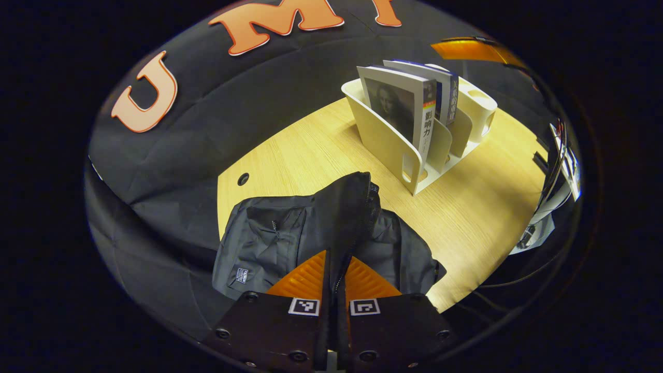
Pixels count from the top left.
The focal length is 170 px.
larger camera distance the portrait cover at x=396, y=106 or point x=268, y=137 - point x=268, y=137
larger camera distance point x=287, y=188 or the black schoolbag at x=290, y=238 - point x=287, y=188
larger camera distance point x=301, y=68 or point x=273, y=236 - point x=301, y=68
larger camera distance point x=307, y=67 or point x=223, y=151 - point x=223, y=151
point x=263, y=184 distance to camera - 43.0 cm
Distance (the portrait cover at x=396, y=106, point x=307, y=67) - 35.3 cm
point x=273, y=236 to the black schoolbag at x=290, y=238 straight line - 3.7 cm
